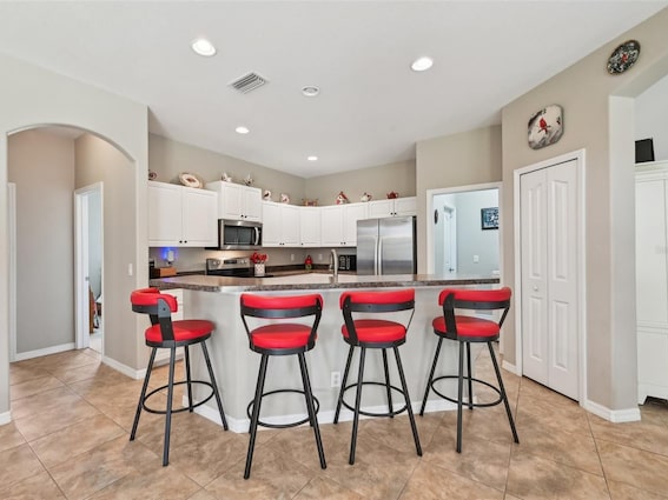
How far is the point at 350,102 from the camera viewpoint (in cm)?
333

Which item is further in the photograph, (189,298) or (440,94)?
(440,94)

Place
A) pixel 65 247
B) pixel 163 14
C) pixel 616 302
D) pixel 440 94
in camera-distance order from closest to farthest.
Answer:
pixel 163 14
pixel 616 302
pixel 440 94
pixel 65 247

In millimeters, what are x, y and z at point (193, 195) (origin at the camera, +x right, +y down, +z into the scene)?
(-1853, -715, 4141)

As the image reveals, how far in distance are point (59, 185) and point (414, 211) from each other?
4967mm

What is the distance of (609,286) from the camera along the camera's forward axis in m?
2.51

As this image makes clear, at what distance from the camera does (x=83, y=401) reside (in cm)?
270

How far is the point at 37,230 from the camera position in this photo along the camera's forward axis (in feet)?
12.8

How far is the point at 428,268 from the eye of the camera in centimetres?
455

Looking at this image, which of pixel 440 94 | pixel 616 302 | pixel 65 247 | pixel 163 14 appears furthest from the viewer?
pixel 65 247

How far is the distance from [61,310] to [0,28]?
3.31m

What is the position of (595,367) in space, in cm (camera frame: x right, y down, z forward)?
(205, 93, 262)

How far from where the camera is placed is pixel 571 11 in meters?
2.16

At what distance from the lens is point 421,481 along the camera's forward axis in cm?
179

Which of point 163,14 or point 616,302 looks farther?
point 616,302

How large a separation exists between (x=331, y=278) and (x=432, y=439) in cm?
132

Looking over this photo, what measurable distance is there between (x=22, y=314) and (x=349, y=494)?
4.43 meters

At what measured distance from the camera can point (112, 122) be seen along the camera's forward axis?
2960 mm

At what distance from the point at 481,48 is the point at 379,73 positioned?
783 millimetres

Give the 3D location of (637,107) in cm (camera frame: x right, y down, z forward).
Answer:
(330, -155, 364)

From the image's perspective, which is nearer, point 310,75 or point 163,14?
point 163,14

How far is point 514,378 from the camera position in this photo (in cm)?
330

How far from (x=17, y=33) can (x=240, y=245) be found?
3093 millimetres
